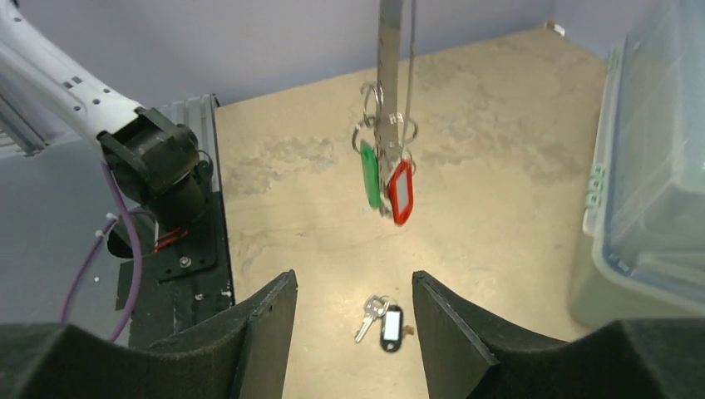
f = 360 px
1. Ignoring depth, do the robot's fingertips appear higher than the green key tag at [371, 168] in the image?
no
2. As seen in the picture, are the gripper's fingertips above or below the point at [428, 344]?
above
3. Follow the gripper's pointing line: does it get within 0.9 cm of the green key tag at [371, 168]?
no
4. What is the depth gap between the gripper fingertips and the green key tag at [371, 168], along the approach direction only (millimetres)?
83 mm
